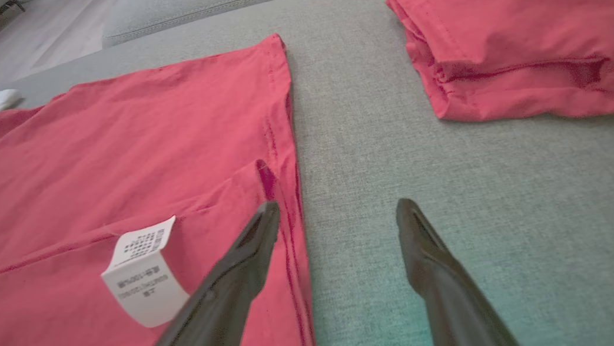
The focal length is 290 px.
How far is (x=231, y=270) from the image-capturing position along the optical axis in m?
0.08

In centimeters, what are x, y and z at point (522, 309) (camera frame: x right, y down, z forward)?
(8.6, 5.4, 10.4)

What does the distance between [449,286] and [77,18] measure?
2.43 metres

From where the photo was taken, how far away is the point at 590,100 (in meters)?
0.14

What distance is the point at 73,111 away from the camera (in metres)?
0.24

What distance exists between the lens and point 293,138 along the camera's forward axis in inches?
6.67

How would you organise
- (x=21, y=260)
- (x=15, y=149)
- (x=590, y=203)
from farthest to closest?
(x=15, y=149)
(x=21, y=260)
(x=590, y=203)

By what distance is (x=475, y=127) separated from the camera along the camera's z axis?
0.515 ft

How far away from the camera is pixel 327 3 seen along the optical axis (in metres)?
0.30

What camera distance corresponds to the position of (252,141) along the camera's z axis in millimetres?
175

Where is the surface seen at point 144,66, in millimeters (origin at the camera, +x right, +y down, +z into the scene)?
(-146, -96, 276)

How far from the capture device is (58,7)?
209.5cm

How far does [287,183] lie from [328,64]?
11.1cm

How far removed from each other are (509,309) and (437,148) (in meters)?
0.08

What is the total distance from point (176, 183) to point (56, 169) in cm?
9.6

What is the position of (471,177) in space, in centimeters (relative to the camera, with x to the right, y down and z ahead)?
(8.4, 0.2, 14.0)

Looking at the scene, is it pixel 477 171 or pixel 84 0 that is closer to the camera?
pixel 477 171

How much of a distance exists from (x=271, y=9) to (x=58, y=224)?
272 mm

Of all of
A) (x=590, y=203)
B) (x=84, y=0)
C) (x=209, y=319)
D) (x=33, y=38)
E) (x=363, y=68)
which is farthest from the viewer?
(x=84, y=0)

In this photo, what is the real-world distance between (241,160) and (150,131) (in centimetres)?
7.5

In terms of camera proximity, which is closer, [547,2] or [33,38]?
[547,2]

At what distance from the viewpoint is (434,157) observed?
15.1cm
